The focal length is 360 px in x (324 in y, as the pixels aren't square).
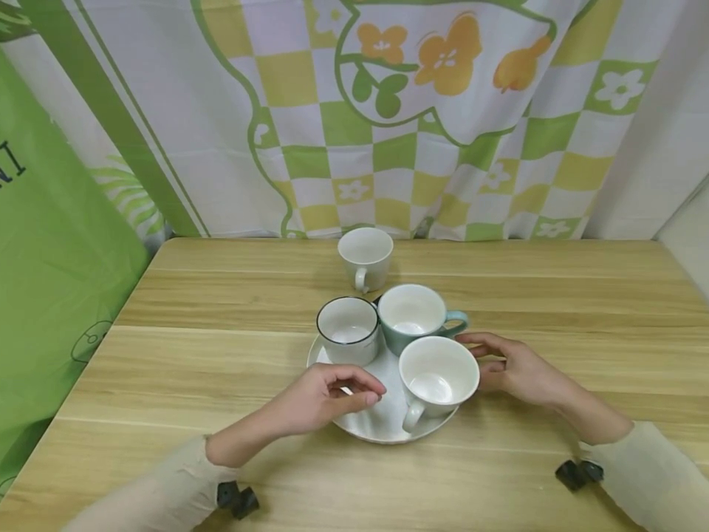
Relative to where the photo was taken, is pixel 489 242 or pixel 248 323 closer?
pixel 248 323

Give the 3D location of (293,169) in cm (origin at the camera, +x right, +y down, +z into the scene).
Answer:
(-10.3, -18.0, 60.0)

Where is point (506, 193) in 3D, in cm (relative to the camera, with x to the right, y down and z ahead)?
(25.8, -13.7, 61.0)

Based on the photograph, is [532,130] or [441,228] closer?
[532,130]

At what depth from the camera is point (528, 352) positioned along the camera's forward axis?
1.464 ft

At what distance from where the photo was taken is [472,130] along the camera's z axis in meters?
0.513

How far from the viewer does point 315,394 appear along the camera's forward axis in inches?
15.23

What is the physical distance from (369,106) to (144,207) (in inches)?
21.15

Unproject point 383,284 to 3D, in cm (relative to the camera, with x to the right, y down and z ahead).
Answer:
(5.3, 3.8, 64.9)

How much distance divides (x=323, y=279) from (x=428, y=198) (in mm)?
255

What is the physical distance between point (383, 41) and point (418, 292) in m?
0.351

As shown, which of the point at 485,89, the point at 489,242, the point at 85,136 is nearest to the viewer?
the point at 485,89

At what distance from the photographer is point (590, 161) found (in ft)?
1.816

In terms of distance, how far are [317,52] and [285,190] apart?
0.248 meters

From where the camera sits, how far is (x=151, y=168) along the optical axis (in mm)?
630

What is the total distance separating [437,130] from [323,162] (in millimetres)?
185

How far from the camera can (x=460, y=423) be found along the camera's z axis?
48.4 centimetres

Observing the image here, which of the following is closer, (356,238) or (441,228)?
(356,238)

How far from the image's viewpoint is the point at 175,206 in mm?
706

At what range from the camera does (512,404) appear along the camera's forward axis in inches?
19.58

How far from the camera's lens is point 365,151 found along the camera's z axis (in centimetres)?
56.4

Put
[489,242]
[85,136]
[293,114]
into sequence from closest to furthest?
[293,114] < [85,136] < [489,242]

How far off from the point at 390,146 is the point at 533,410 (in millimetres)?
473
